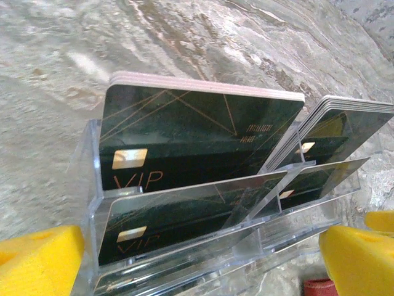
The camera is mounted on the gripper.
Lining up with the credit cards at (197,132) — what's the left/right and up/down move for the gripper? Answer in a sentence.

Before approaching the credit cards at (197,132), the arm must first move 0.1 inches left and 1.4 inches up.

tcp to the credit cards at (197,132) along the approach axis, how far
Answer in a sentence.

The forward offset of the credit cards at (197,132) from the gripper's fingertips along the gripper's axis is 0.7 inches.

